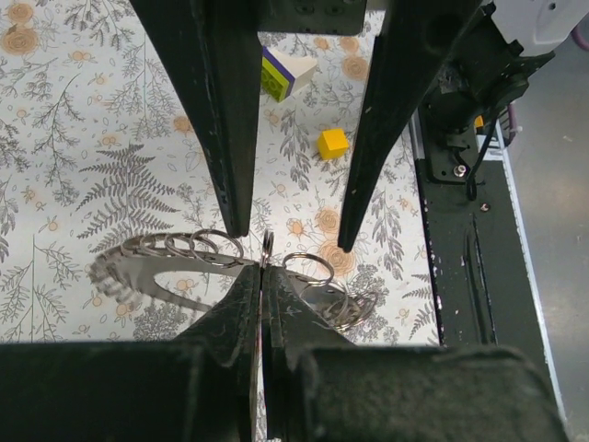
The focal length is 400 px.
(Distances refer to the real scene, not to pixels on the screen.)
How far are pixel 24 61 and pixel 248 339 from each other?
0.497 meters

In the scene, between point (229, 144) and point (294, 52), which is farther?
point (294, 52)

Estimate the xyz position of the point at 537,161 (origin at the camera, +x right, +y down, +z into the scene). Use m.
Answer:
(0.320, -0.078, 0.539)

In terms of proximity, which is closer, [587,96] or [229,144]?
[229,144]

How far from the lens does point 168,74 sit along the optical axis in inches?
4.14

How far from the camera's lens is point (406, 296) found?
1.426ft

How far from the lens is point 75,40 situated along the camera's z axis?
0.447 m

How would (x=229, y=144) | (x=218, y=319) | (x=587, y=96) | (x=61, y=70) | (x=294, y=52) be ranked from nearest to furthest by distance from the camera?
(x=218, y=319)
(x=229, y=144)
(x=61, y=70)
(x=294, y=52)
(x=587, y=96)

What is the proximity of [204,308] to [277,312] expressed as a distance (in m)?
0.306

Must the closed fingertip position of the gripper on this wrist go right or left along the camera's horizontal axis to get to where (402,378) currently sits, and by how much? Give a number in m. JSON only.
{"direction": "right", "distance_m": 0.019}

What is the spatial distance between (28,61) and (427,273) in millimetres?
506

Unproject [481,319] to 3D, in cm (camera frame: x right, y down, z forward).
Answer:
(20.5, 10.8, 44.4)

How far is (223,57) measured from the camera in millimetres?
105

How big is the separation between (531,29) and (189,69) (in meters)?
0.371

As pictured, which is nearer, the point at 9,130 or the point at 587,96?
the point at 9,130

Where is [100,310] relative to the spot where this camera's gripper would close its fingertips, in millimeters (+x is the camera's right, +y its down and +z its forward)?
(-172, 64, 211)

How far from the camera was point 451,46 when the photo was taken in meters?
0.092

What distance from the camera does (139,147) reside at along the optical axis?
1.383 feet

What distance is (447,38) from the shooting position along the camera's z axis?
0.090 meters

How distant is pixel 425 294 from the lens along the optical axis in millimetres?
441

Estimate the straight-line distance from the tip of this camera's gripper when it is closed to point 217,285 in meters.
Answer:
0.257

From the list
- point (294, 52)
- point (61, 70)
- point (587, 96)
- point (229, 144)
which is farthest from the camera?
point (587, 96)

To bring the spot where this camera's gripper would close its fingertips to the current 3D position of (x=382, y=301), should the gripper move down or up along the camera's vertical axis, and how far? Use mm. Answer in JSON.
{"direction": "down", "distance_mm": 66}

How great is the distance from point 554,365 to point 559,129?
0.322m

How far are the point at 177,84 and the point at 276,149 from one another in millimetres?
355

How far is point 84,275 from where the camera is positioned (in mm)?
367

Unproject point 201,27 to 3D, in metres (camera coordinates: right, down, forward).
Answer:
(-0.023, -0.047, 0.094)
